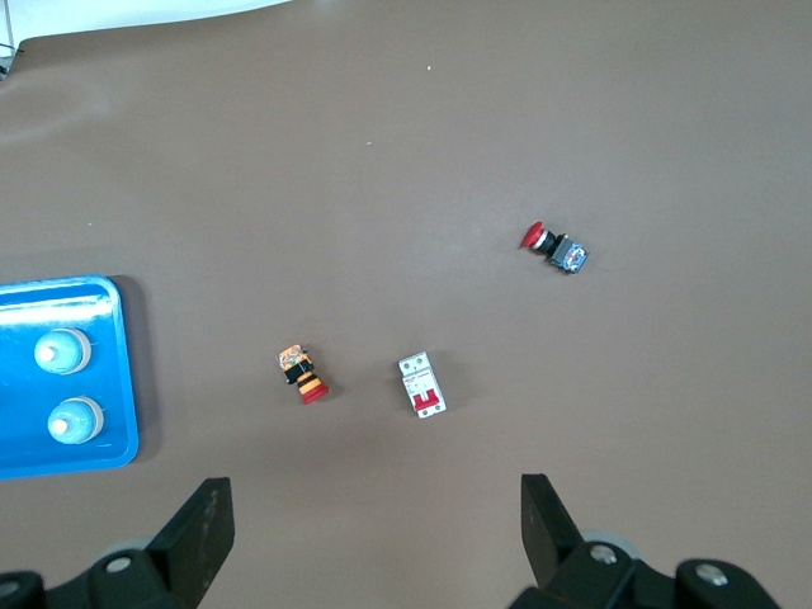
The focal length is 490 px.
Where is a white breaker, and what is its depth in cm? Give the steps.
Position in the image: (421, 386)
Edge pixels: (410, 357), (432, 414)
Apparent size = √((432 − 410)² + (414 − 357)²) = 61 px
Real size ≈ 7.6 cm
Distance = focal length × real size / apparent size = 490 × 7.6 / 61 = 61.0 cm
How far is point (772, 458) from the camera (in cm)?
65.1
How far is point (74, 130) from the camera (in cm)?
67.4
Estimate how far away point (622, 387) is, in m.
0.656
